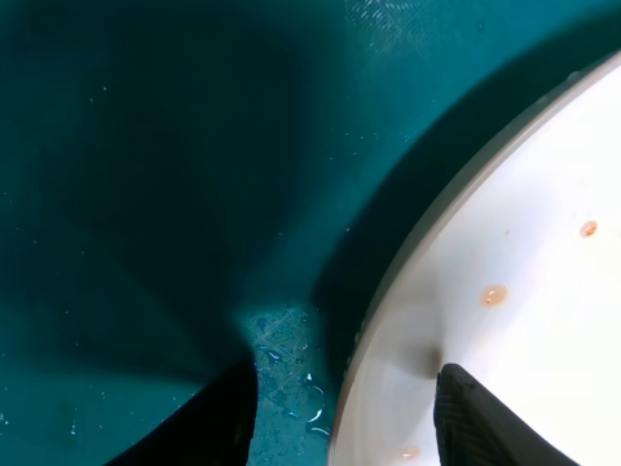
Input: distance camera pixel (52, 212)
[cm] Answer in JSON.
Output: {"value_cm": 8.0}
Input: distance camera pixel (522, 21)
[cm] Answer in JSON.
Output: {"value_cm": 7.4}
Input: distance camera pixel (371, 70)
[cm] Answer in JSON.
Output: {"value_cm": 7.5}
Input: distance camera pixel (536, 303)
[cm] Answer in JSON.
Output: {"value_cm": 9.7}
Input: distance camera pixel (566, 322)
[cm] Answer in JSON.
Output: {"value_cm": 10.0}
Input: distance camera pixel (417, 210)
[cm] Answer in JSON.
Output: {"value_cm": 8.6}
